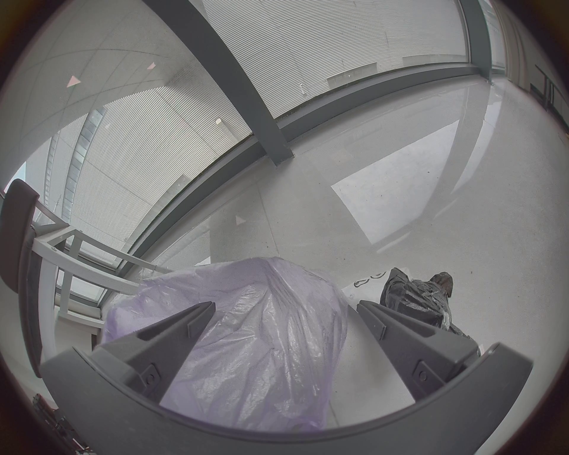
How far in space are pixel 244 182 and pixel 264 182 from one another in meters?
0.09

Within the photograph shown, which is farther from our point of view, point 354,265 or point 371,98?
point 371,98

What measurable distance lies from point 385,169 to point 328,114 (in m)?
0.29

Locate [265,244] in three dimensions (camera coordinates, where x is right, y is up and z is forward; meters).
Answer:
(-0.039, -0.035, 0.337)

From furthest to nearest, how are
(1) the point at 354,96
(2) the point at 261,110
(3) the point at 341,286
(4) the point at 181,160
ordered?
1. (4) the point at 181,160
2. (1) the point at 354,96
3. (2) the point at 261,110
4. (3) the point at 341,286

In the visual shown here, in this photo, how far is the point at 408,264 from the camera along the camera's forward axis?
201 mm

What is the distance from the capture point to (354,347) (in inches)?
7.38

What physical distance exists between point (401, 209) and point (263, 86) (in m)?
0.51

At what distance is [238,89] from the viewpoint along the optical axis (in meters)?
0.25

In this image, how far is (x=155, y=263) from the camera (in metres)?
0.57

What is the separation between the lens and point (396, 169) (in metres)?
0.27

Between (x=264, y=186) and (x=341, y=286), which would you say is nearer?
(x=341, y=286)

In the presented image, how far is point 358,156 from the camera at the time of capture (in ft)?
1.06

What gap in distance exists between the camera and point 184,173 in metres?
0.53

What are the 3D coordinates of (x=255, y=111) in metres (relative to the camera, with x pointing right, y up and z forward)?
(-0.065, 0.271, 0.300)

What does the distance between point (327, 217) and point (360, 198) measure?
0.08 meters

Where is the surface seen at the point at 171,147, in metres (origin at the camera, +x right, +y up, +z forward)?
(-0.397, 0.284, 0.429)

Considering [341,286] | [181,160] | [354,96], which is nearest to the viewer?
[341,286]

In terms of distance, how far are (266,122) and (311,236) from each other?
292 mm

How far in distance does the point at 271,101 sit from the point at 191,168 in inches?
14.99

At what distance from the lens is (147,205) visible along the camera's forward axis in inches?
22.46

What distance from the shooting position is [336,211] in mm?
295
